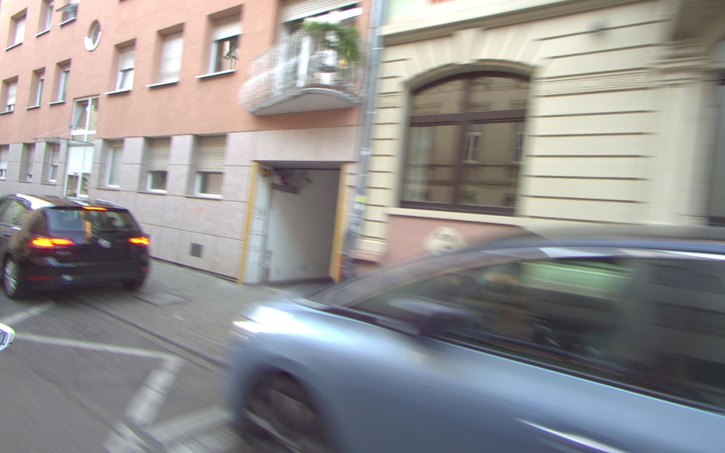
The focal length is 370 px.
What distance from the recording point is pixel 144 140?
9.93 meters

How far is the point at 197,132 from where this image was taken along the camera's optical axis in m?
8.65

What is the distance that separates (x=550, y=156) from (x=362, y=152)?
9.35 ft

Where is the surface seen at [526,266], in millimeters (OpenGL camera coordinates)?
(663, -119, -1522)

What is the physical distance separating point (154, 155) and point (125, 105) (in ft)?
6.15

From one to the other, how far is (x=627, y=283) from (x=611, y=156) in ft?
13.0

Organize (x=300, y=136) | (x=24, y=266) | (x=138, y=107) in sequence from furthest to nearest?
1. (x=138, y=107)
2. (x=300, y=136)
3. (x=24, y=266)

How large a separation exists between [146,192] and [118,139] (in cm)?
254

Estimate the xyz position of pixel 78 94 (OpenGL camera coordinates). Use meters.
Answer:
(-9.25, 4.41, -12.06)

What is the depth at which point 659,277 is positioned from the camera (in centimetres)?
132

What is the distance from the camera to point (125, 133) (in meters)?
10.4

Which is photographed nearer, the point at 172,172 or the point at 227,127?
the point at 227,127

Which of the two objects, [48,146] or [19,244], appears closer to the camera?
[19,244]

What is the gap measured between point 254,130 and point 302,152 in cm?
144

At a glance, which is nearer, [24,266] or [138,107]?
[24,266]

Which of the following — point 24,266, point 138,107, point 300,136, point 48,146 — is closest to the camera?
point 24,266

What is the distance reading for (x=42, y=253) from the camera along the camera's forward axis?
496 cm

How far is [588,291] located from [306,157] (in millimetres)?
5990

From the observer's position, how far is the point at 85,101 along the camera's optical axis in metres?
12.3

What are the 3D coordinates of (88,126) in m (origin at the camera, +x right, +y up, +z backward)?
(-8.56, 3.30, -11.58)

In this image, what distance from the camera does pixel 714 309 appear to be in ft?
3.83

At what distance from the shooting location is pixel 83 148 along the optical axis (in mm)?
11766

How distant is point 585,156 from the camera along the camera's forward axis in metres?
4.67
